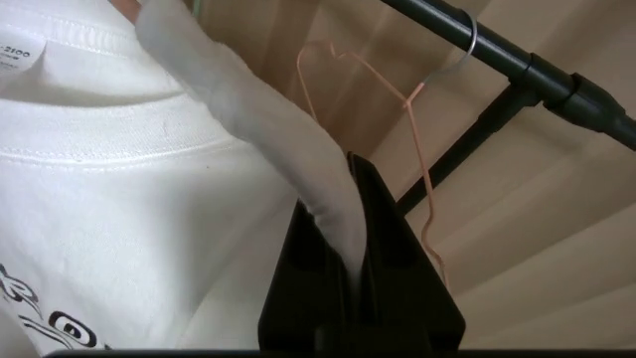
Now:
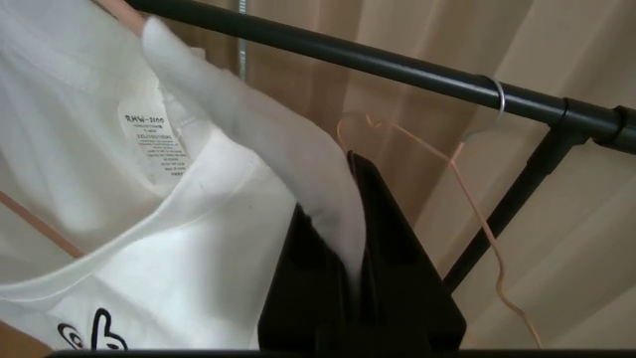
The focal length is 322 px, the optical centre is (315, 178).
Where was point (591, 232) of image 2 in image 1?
[509, 206]
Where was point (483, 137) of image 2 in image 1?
[440, 96]
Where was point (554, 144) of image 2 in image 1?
[508, 101]
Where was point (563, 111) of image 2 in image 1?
[527, 66]
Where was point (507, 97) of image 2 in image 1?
[478, 39]
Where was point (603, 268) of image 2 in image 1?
[509, 240]
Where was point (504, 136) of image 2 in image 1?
[459, 99]
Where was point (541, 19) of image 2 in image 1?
out of view
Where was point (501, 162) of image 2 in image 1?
[450, 125]
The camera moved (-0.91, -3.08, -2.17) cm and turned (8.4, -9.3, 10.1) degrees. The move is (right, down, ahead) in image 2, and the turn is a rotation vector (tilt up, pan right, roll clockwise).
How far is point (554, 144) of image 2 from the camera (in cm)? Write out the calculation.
In image 1: (508, 101)
Lens distortion: small
Without the rotation = (508, 101) rotated by (-8.4, 9.3, -10.1) degrees = (564, 104)
Disparity in y = 104 - 144 = -40 px
Pixels from centre = 104 - 178 = -74 px
Depth = (focal length * move down - pixels from centre * move ahead) / disparity = (322 * (-3.08) - (-74) * (-2.17)) / (-40) = (-991.76 - 160.58) / (-40) = -1152.34 / (-40) = 28.8 cm
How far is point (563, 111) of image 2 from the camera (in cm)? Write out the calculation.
In image 1: (527, 66)
Lens distortion: small
Without the rotation = (527, 66) rotated by (-8.4, 9.3, -10.1) degrees = (576, 64)
Disparity in y = 64 - 111 = -47 px
Pixels from centre = 64 - 178 = -114 px
Depth = (focal length * move down - pixels from centre * move ahead) / disparity = (322 * (-3.08) - (-114) * (-2.17)) / (-47) = (-991.76 - 247.38) / (-47) = -1239.14 / (-47) = 26.4 cm
